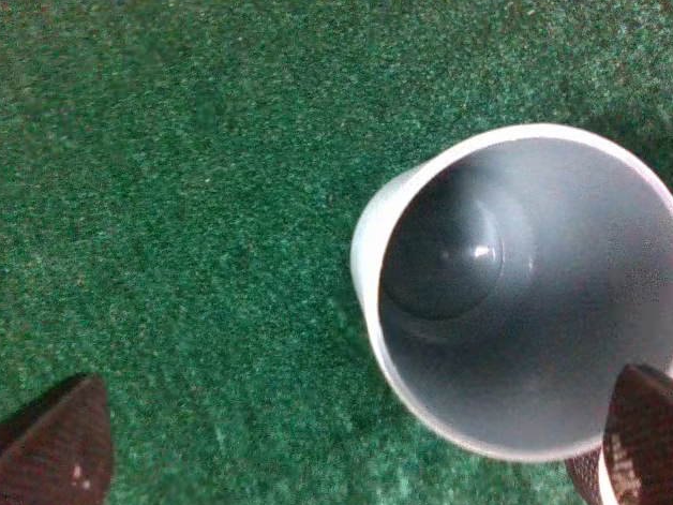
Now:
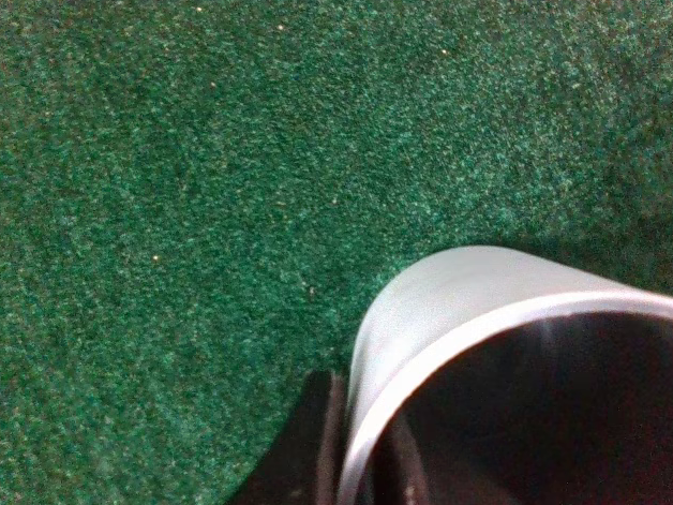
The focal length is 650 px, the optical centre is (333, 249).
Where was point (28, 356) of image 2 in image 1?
[117, 264]
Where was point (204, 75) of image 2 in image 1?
[231, 32]
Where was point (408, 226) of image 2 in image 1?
[403, 140]
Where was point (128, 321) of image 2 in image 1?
[190, 231]
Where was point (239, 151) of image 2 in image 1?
[264, 90]
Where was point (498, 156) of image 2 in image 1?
[472, 75]
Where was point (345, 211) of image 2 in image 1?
[352, 132]
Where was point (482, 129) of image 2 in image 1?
[457, 55]
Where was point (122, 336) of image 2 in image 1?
[187, 243]
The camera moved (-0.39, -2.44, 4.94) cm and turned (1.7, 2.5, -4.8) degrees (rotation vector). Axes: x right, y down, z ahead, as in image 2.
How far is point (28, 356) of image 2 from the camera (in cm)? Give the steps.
Same point in image 1: (117, 264)
Lens distortion: small
Without the rotation = (117, 264) rotated by (-1.7, -2.5, 4.8) degrees = (84, 264)
Shift in y = 264 - 356 = -92 px
Pixels from centre = 264 - 249 = 15 px
Depth = (focal length * move down - pixels from centre * move ahead) / shift = (650 * (-2.44) - 15 * 4.94) / (-92) = (-1586 - 74.1) / (-92) = -1660.1 / (-92) = 18.0 cm
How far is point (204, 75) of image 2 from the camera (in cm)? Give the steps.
Same point in image 1: (231, 32)
Lens distortion: small
Without the rotation = (231, 32) rotated by (-1.7, -2.5, 4.8) degrees = (221, 43)
Shift in y = 43 - 75 = -32 px
Pixels from centre = 43 - 249 = -206 px
Depth = (focal length * move down - pixels from centre * move ahead) / shift = (650 * (-2.44) - (-206) * 4.94) / (-32) = (-1586 - (-1017.64)) / (-32) = -568.36 / (-32) = 17.8 cm
